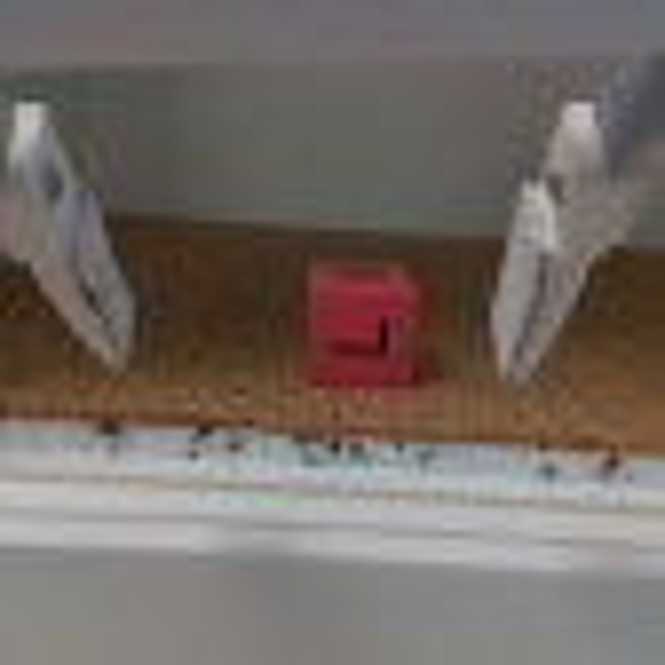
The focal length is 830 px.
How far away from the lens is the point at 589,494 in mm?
252

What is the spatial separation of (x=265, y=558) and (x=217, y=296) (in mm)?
182

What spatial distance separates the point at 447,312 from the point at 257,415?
0.144 m

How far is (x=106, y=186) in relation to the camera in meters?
0.539

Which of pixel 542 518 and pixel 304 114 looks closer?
pixel 542 518

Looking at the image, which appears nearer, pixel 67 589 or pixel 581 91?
pixel 67 589

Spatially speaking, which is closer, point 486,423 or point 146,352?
point 486,423

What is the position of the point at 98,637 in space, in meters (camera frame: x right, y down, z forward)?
(-0.055, 0.069, 0.191)

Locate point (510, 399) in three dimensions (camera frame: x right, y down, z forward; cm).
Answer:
(5.8, 2.2, 28.1)

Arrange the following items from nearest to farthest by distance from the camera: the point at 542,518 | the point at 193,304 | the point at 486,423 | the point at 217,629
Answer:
1. the point at 217,629
2. the point at 542,518
3. the point at 486,423
4. the point at 193,304

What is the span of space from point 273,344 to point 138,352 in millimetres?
50

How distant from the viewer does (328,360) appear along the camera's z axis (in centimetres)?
28.0

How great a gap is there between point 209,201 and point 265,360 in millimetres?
264

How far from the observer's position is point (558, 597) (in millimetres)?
207

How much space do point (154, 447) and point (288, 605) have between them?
0.254 feet

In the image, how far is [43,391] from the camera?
0.869ft

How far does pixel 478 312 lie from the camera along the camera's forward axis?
37.8 cm

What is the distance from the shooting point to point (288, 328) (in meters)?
0.341

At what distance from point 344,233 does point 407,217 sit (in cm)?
4.6

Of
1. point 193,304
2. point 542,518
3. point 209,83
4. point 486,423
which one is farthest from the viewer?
point 209,83

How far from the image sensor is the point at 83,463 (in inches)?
9.91

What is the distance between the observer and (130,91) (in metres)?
0.524

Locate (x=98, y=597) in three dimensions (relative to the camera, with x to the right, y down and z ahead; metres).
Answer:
(-0.058, 0.063, 0.201)
